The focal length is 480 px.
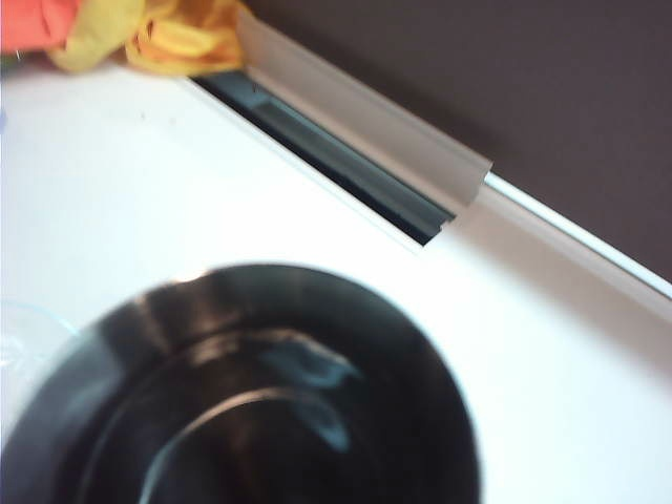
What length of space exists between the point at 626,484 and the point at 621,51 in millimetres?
324

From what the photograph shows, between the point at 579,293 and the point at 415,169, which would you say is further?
the point at 415,169

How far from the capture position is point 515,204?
1.736 ft

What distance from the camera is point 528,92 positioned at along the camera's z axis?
44.0 cm

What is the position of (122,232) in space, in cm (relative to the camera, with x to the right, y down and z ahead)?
(-18.4, -1.5, 40.1)

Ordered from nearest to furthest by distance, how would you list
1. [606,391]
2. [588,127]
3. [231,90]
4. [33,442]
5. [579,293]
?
1. [33,442]
2. [606,391]
3. [588,127]
4. [579,293]
5. [231,90]

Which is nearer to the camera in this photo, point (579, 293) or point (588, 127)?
point (588, 127)

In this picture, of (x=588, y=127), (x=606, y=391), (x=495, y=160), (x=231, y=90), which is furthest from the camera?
(x=231, y=90)

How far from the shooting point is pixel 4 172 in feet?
1.38

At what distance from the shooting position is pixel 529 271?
0.46 meters

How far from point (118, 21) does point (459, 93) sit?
381mm

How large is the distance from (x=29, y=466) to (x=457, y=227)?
1.324 feet

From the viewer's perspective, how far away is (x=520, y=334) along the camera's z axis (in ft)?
1.34

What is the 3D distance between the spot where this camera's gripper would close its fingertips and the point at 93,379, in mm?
135

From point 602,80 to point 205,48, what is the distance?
1.405 ft

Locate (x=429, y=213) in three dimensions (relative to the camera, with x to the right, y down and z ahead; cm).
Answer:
(9.1, -3.8, 49.2)

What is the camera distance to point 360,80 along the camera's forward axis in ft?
1.83

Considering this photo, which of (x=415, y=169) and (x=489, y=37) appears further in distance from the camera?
(x=415, y=169)

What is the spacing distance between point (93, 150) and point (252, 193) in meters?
0.16

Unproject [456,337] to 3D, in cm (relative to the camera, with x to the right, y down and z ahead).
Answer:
(9.4, 7.2, 39.5)

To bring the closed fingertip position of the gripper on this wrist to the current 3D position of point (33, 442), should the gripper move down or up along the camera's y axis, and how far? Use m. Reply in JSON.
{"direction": "down", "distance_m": 0.033}

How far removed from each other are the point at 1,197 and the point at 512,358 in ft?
1.46

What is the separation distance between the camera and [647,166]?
407 millimetres

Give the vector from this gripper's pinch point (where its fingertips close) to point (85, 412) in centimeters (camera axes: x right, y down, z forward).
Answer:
(-9.2, 2.7, 9.3)

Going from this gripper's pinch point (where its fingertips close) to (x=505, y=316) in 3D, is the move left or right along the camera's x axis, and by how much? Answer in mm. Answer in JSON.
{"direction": "right", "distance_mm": 152}

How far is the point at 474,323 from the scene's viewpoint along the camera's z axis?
408mm

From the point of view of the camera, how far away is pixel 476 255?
464 millimetres
